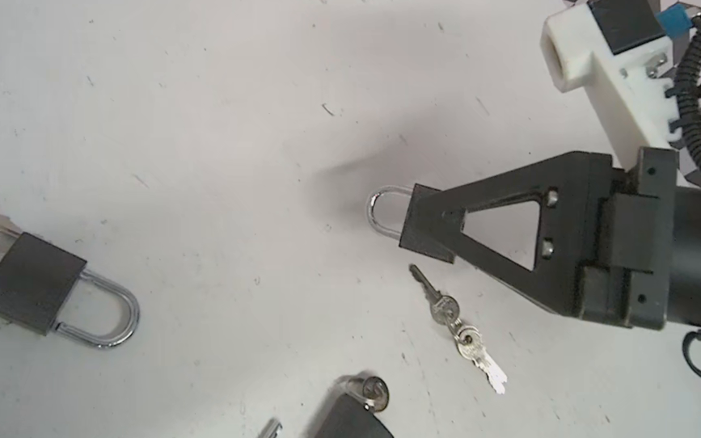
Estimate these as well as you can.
Tell me the distance from the viewpoint to the shut dark padlock located at (x=31, y=285).
(1) 30.8 centimeters
(2) 22.0 centimeters
(3) 43.2 centimeters
(4) 60.4 centimeters
(2)
Where along the depth axis is the spot at (x=323, y=247), counting from the camera?
(1) 30.9 centimeters
(2) 67.6 centimeters
(3) 14.1 centimeters
(1)
Could you check which is nearer to the camera, the spot at (x=513, y=61) or the spot at (x=340, y=107)?
(1) the spot at (x=513, y=61)
(2) the spot at (x=340, y=107)
(2)
